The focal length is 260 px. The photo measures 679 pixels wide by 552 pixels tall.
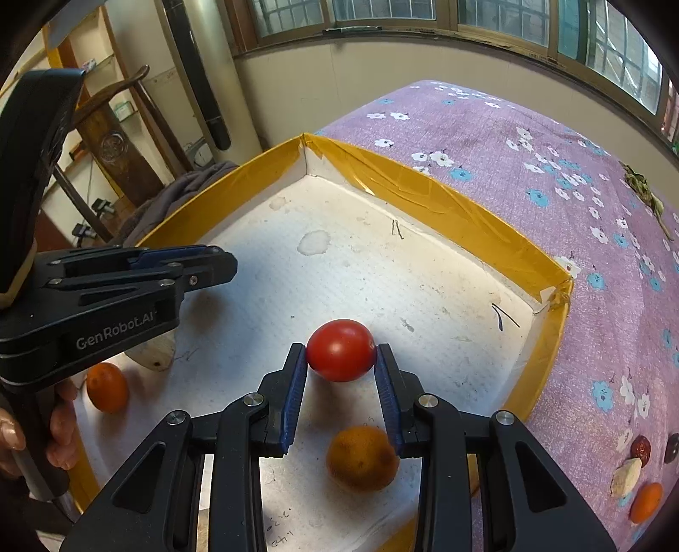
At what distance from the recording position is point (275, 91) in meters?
1.318

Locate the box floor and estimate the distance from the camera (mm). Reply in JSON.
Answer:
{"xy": [382, 276], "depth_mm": 160}

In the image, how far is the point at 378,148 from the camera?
0.252 metres

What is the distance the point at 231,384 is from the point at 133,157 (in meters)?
0.792

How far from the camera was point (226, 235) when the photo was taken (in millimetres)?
193

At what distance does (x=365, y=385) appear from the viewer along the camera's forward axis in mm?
126

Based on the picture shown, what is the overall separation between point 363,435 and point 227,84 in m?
1.819

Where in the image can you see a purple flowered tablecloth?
[552, 170]

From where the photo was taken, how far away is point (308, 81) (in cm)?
115.4

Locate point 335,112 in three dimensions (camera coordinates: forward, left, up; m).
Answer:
(1.265, 0.013, 0.979)

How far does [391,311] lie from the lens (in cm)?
14.7

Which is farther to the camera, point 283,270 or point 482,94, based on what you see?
point 482,94

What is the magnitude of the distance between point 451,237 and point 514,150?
21.3 centimetres

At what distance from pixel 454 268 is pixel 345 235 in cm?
7.8

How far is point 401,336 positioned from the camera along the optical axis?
0.138m

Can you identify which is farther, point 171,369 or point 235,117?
point 235,117

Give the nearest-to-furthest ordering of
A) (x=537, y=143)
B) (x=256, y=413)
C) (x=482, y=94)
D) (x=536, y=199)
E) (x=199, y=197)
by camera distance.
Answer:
(x=256, y=413) < (x=199, y=197) < (x=536, y=199) < (x=537, y=143) < (x=482, y=94)

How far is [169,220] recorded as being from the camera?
0.154 m

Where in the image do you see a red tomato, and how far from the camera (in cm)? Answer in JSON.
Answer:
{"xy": [342, 356], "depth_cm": 10.5}

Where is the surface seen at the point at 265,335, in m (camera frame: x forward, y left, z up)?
(0.147, 0.042, -0.031)
